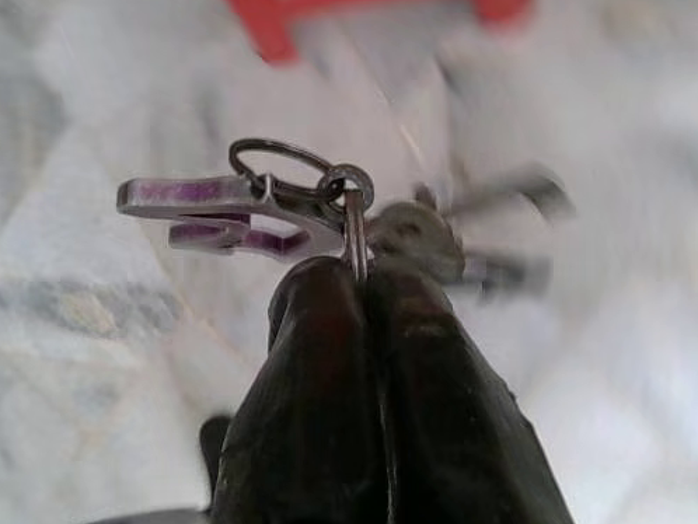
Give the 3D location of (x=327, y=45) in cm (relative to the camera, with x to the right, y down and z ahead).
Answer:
(-2.8, -27.7, 71.2)

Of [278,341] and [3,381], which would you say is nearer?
[278,341]

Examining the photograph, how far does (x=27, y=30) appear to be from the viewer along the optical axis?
847mm

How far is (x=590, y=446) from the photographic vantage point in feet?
2.058

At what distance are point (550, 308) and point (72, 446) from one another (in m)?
0.680

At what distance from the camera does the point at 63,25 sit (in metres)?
0.835

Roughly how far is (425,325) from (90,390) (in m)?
0.835

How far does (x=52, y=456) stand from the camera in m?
0.812

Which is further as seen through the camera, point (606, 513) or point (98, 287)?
point (98, 287)

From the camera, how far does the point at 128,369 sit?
2.538ft

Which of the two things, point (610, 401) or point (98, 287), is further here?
point (98, 287)

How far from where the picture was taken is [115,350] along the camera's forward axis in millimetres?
781

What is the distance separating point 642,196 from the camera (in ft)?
2.041

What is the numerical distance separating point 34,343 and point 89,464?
19.8 cm

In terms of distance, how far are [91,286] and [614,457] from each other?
0.701m

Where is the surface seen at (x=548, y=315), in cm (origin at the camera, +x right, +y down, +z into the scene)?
(22.2, 6.0, 63.8)

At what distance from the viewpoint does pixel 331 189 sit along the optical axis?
111mm

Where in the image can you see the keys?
[288, 198]
